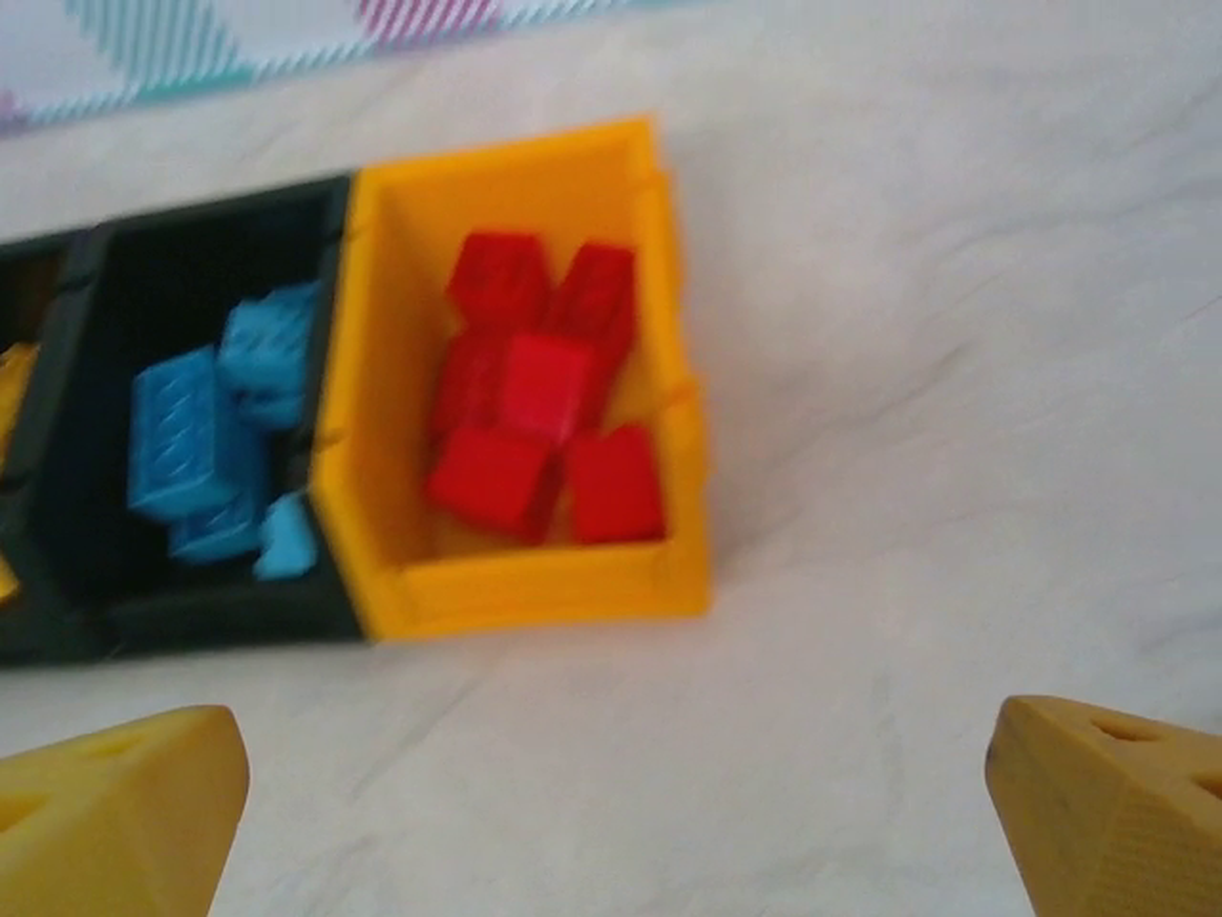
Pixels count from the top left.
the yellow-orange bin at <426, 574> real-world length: 182 mm
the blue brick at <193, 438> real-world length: 70 mm
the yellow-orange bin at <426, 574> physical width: 124 mm
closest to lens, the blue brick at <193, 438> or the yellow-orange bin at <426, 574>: The yellow-orange bin
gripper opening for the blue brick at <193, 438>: 48 mm
